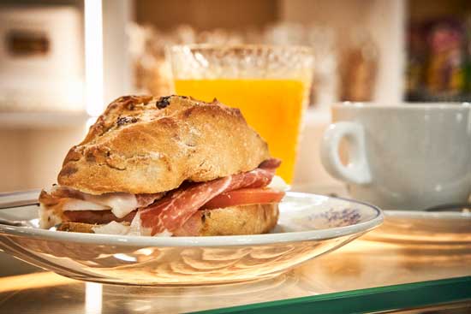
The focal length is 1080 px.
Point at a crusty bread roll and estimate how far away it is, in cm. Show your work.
Position in the image: (215, 221)
Edges: (59, 229), (277, 217)
Apparent span = √((277 - 59)² + (229 - 217)²) = 218 px
Physical span ≈ 10.2 cm
Distance from the camera = focal length · physical span / apparent span = 1080 · 10.2 / 218 = 50.5 cm
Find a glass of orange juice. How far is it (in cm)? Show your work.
Position in the image: (251, 87)
Edges: (172, 46), (301, 116)
Apparent span = √((301 - 172)² + (116 - 46)²) = 147 px
Physical span ≈ 10.0 cm
Distance from the camera = focal length · physical span / apparent span = 1080 · 10.0 / 147 = 73.5 cm
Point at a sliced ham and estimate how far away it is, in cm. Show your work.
Position in the image: (199, 197)
Edges: (142, 222), (279, 162)
Apparent span = √((279 - 142)² + (222 - 162)²) = 150 px
Physical span ≈ 6.8 cm
Distance from the camera = focal length · physical span / apparent span = 1080 · 6.8 / 150 = 49.0 cm
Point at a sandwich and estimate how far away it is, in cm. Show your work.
Position in the image: (166, 174)
Edges: (41, 191), (279, 163)
Apparent span = √((279 - 41)² + (191 - 163)²) = 240 px
Physical span ≈ 11.0 cm
Distance from the camera = focal length · physical span / apparent span = 1080 · 11.0 / 240 = 49.5 cm
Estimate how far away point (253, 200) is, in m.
0.51
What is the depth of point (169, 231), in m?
0.48
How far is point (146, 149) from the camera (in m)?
0.48
